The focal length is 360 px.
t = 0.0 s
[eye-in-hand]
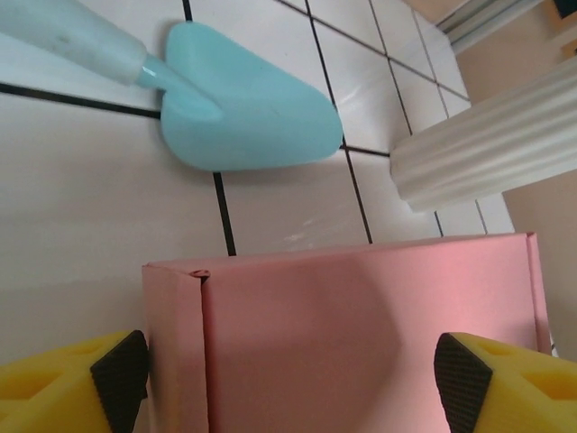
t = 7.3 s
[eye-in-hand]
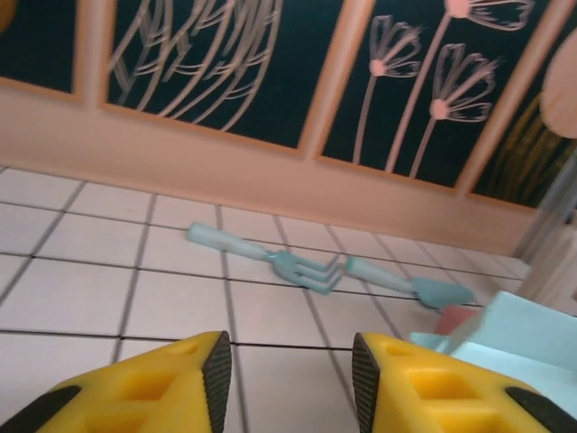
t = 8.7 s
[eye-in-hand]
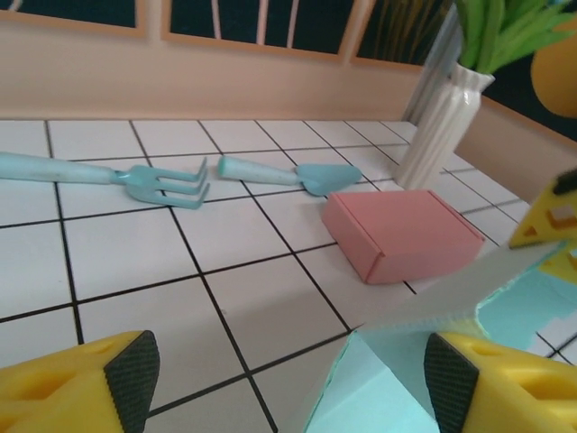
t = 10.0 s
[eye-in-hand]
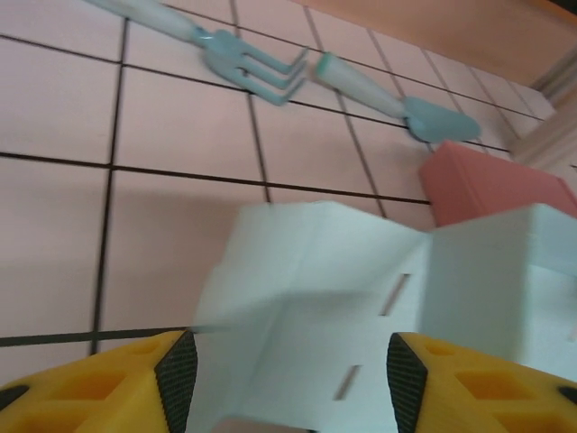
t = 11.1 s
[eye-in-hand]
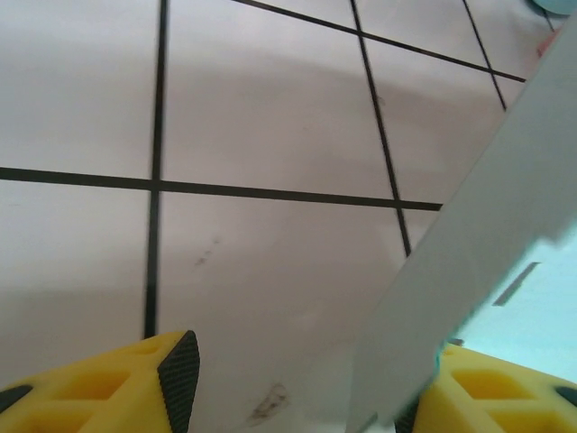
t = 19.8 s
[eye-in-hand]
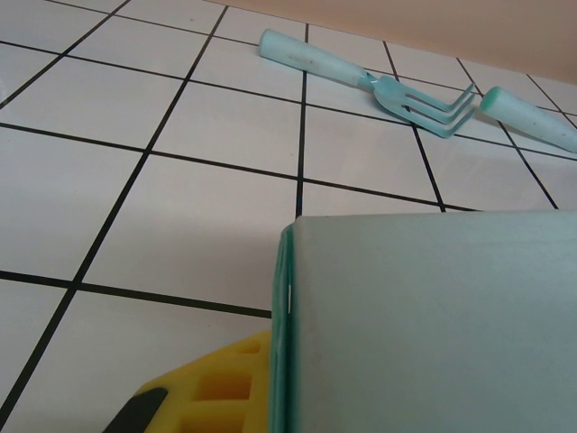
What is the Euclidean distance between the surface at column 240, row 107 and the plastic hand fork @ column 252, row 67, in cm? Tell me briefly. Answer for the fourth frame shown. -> Around 5.8 centimeters.
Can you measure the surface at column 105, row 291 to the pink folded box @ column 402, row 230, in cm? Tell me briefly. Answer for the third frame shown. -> approx 28.4 centimeters
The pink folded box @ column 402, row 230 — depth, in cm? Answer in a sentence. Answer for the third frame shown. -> It's about 37.4 centimeters away.
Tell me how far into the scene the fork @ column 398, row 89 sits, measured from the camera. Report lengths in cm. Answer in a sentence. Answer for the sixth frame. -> It's roughly 34.2 centimeters from the lens.
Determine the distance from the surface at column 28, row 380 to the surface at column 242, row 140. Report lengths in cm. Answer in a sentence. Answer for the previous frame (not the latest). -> I get 9.9 centimeters.
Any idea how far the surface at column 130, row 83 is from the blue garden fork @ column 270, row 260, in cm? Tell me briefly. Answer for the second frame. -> Close to 32.9 centimeters.
